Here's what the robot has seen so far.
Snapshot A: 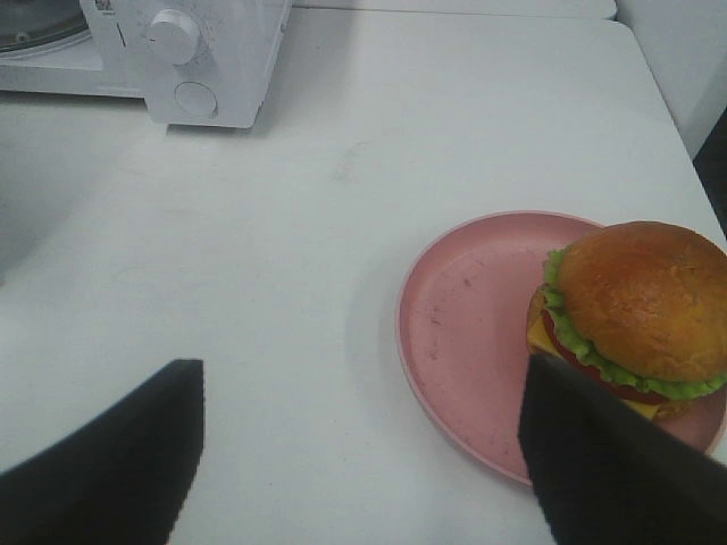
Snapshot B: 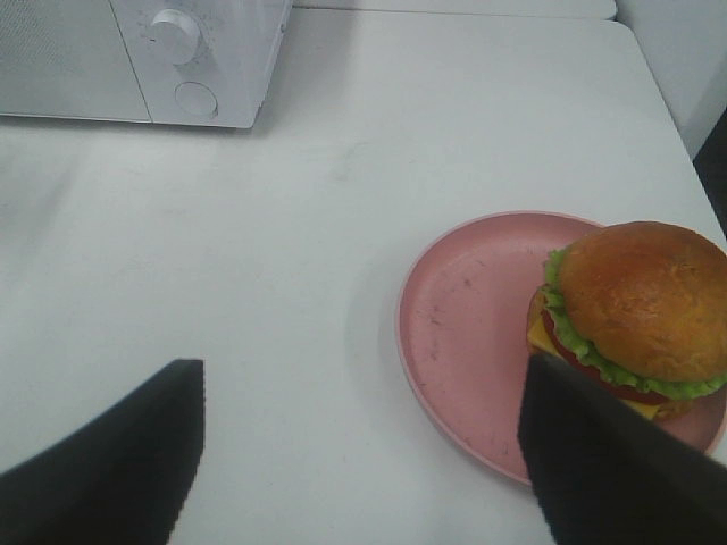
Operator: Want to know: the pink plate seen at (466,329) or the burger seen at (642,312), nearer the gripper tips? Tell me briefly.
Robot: The burger is closer.
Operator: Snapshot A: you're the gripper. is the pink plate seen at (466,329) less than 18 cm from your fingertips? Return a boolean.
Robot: false
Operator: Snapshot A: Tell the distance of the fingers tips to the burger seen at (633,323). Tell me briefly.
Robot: The burger seen at (633,323) is 23.4 cm away.
